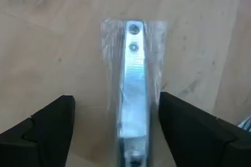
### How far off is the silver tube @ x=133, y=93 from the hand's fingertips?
roughly 1.6 cm

